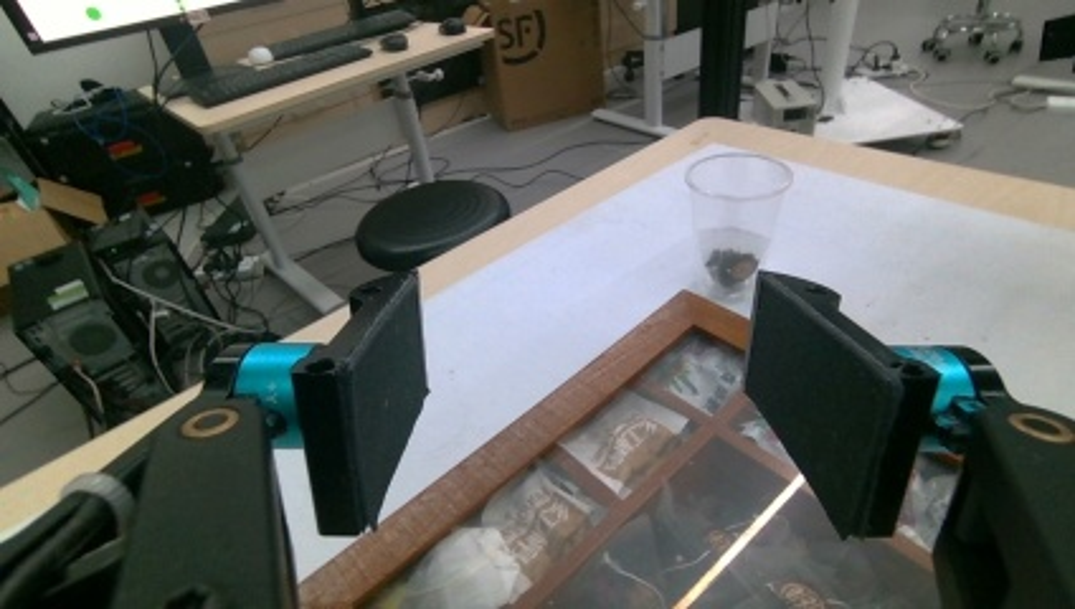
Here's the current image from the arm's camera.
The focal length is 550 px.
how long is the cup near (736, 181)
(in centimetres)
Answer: 8.9 cm
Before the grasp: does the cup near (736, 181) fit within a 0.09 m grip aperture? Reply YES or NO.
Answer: YES
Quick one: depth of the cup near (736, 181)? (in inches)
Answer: 16.0 in
